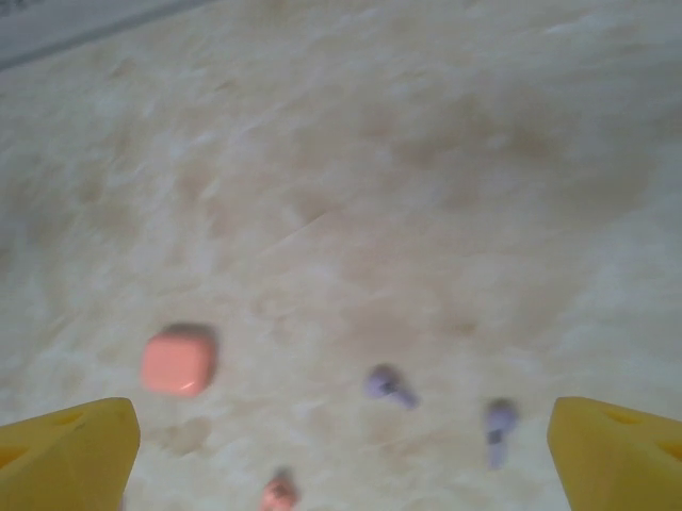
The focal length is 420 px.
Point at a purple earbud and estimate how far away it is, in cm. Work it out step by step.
Position in the image: (501, 414)
Endpoints: (501, 399), (501, 465)
Apparent size = 465 - 399 = 66 px
Physical size ~ 3.6 cm
Distance = focal length * physical size / apparent size = 420 * 3.6 / 66 = 22.9 cm
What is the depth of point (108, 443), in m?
0.083
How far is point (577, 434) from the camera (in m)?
0.083
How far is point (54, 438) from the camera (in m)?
0.072
